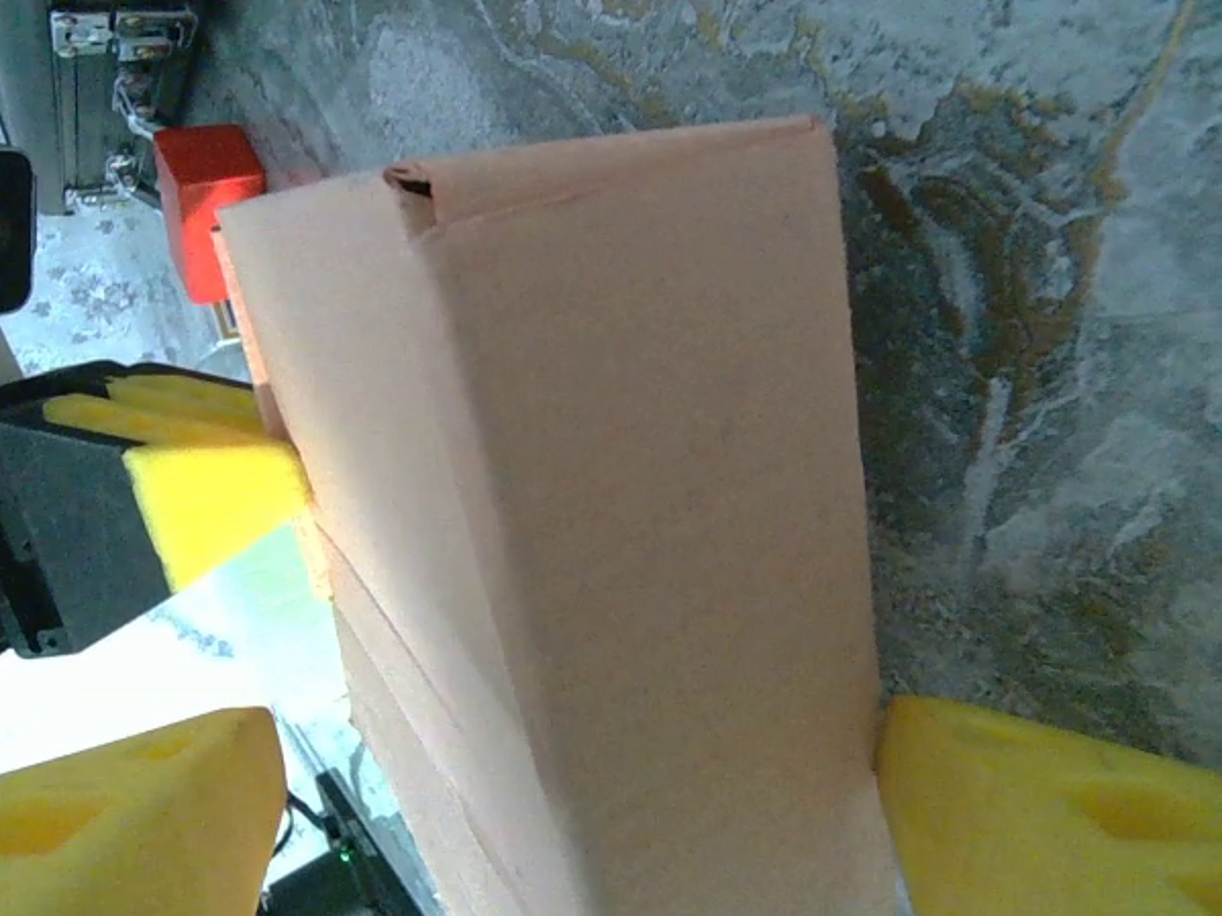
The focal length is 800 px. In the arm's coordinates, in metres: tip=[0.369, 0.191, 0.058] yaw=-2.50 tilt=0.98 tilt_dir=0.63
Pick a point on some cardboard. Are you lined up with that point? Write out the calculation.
Cardboard: at (557, 364)
Going straight down, the gripper lands at: (825, 608)
Error right in the picture ≈ 0.007 m, after correcting for the viewing angle (in raw pixels, the point is left of the landing spot)
Error up in the picture ≈ 0.049 m
Picture right, in the arm's axes = (cos(yaw), sin(yaw)) = (cos(-2.50), sin(-2.50)) = (-0.801, -0.598)
Picture up, in the arm's axes = (-sin(yaw), cos(yaw)) = (0.598, -0.801)
Move = error right · picture right + error up · picture up = 0.007 · (-0.801, -0.598) + 0.049 · (0.598, -0.801) = (0.024, -0.043) m
New position = tip + move = (0.369, 0.191) + (0.024, -0.043) = (0.393, 0.148) m
Length of the move = √(0.024² + (-0.043)²) = 0.049 m
Lined up (within 0.02 m)? 0.049 ≥ 0.02, so no
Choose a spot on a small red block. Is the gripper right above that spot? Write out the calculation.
Small red block: at (209, 166)
Going straight down, the gripper lands at: (825, 608)
Error right in the picture ≈ -0.254 m
Error up in the picture ≈ 0.045 m
Picture right, in the arm's axes = (cos(yaw), sin(yaw)) = (cos(-2.50), sin(-2.50)) = (-0.801, -0.598)
Picture up, in the arm's axes = (-sin(yaw), cos(yaw)) = (0.598, -0.801)
Move = error right · picture right + error up · picture up = -0.254 · (-0.801, -0.598) + 0.045 · (0.598, -0.801) = (0.230, 0.116) m
New position = tip + move = (0.369, 0.191) + (0.230, 0.116) = (0.599, 0.307) m
Length of the move = √(0.230² + 0.116²) = 0.258 m
Lined up (within 0.02 m)? 0.258 ≥ 0.02, so no
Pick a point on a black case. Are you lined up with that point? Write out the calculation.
Black case: at (82, 33)
Going straight down, the gripper lands at: (825, 608)
Error right in the picture ≈ -0.252 m
Error up in the picture ≈ 0.086 m
Picture right, in the arm's axes = (cos(yaw), sin(yaw)) = (cos(-2.50), sin(-2.50)) = (-0.801, -0.598)
Picture up, in the arm's axes = (-sin(yaw), cos(yaw)) = (0.598, -0.801)
Move = error right · picture right + error up · picture up = -0.252 · (-0.801, -0.598) + 0.086 · (0.598, -0.801) = (0.253, 0.082) m
New position = tip + move = (0.369, 0.191) + (0.253, 0.082) = (0.622, 0.273) m
Length of the move = √(0.253² + 0.082²) = 0.266 m
Lined up (within 0.02 m)? 0.266 ≥ 0.02, so no
